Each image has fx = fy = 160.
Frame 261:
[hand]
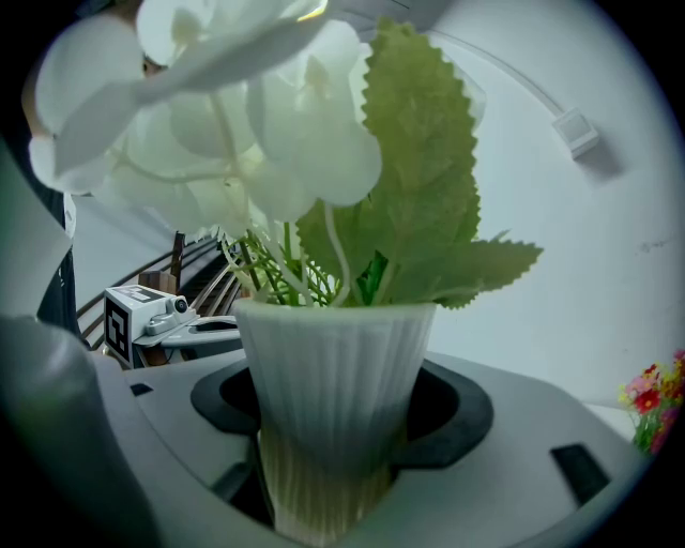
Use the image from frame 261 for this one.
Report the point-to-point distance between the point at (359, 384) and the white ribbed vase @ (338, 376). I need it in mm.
9 millimeters
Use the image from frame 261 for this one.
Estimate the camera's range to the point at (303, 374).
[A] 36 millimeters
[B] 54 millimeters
B
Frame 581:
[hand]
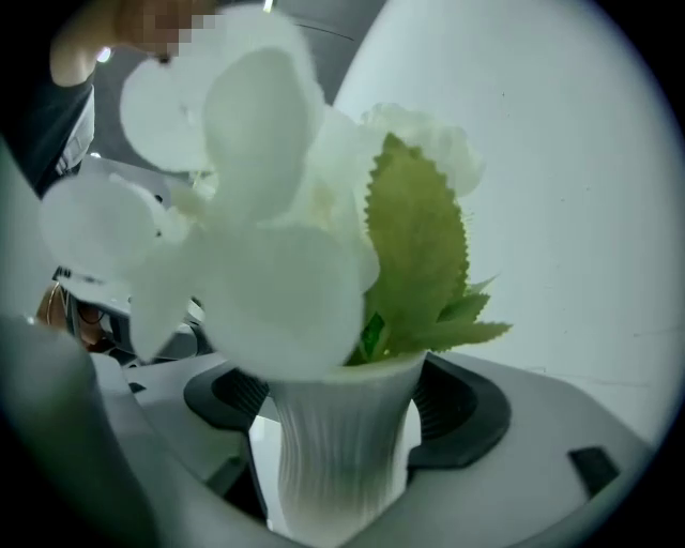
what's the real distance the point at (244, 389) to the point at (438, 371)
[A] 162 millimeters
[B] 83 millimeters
B
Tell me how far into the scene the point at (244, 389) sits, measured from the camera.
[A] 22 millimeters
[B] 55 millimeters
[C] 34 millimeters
B
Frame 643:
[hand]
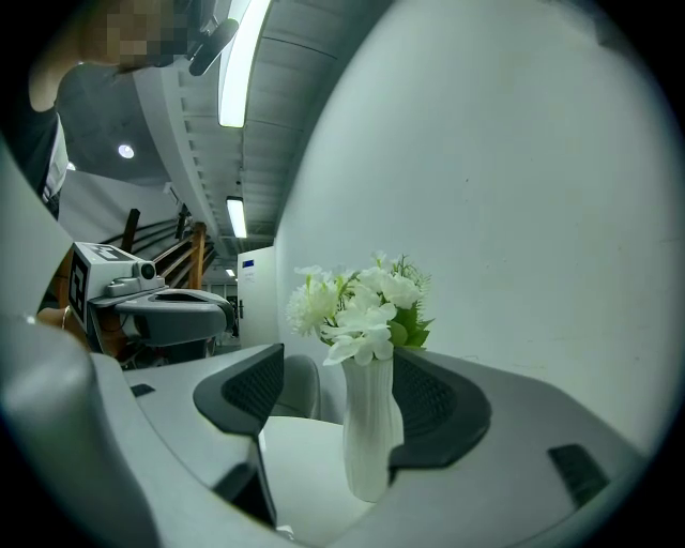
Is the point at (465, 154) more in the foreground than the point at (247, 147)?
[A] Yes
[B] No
A
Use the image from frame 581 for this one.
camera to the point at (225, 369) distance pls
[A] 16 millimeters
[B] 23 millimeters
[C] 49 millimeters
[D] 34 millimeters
C
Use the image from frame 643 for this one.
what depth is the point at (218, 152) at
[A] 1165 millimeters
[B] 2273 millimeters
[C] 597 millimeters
A
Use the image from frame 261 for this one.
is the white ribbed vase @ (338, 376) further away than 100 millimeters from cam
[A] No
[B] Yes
A
